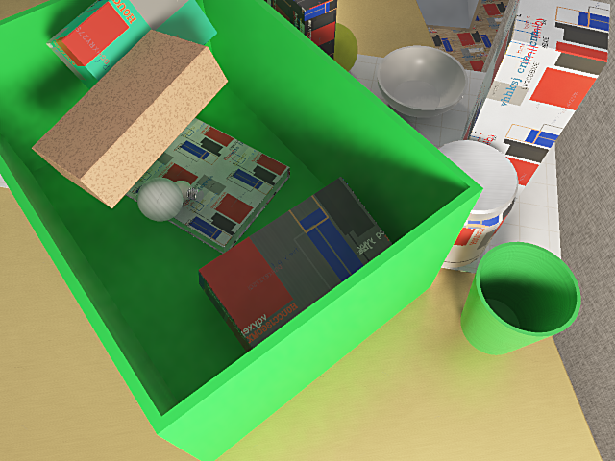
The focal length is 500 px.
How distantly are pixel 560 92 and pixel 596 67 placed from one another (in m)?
0.03

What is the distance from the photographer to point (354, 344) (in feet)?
1.48

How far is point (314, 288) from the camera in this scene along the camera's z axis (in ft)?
1.38

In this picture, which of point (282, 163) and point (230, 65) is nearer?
point (282, 163)

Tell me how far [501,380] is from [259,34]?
39.3 centimetres

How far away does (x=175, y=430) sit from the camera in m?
0.29

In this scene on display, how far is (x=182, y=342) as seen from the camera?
46.6 cm

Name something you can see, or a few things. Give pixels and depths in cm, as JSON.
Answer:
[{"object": "cup", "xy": [519, 299], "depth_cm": 47.0}, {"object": "ball", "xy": [159, 199], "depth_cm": 46.9}, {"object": "box", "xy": [292, 262], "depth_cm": 42.4}]

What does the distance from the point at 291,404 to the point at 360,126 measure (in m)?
0.25

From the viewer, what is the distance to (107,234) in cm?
52.2

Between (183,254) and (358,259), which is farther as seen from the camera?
(183,254)

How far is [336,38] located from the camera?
1.943 feet

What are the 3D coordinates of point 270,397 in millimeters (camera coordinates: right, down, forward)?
(-28, 127, 384)

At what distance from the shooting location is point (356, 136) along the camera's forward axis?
0.44 m

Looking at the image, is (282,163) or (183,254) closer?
(183,254)

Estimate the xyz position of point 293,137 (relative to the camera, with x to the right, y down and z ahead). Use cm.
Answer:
(-1.5, -10.2, 55.2)

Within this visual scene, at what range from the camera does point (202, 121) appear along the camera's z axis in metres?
0.60

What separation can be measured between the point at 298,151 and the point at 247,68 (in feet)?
0.34
